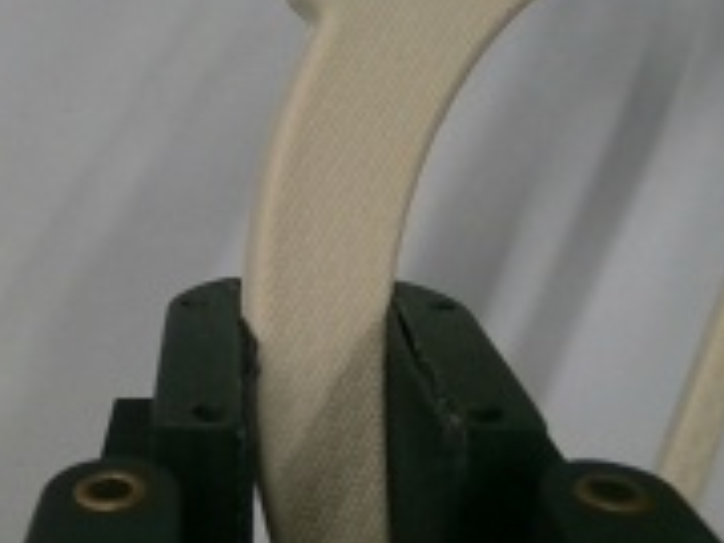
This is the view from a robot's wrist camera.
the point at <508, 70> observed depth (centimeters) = 18.2
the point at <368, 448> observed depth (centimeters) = 8.5
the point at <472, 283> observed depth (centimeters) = 16.0
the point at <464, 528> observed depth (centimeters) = 7.1
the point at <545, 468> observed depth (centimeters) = 7.2
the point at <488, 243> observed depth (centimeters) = 16.4
